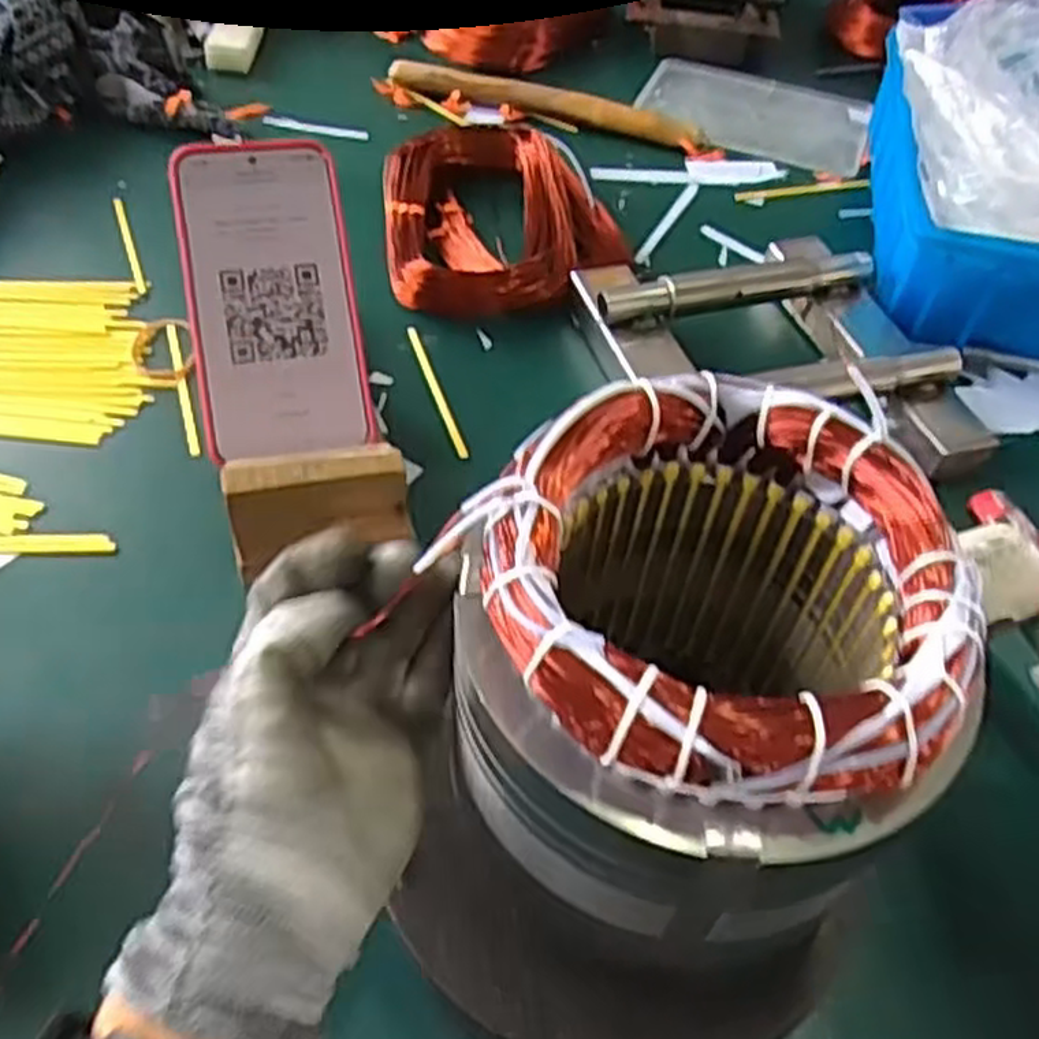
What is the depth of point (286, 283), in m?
0.486
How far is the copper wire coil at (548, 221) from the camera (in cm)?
64.5
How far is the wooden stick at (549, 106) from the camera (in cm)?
76.0
